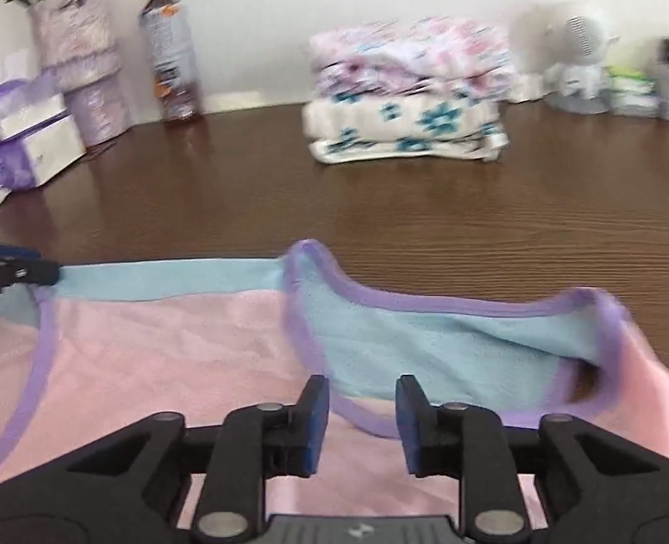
**Question:** How far back from the lens is pixel (x=485, y=366)? Measure in centimetres.
**Answer:** 19.7

**Question:** Along the viewing direction, how far away is pixel (x=550, y=474)? Measure in centimetres.
**Answer:** 7.1

**Question:** More than 30 cm between the camera and the purple neckline at (x=364, y=423)?
**Answer:** no

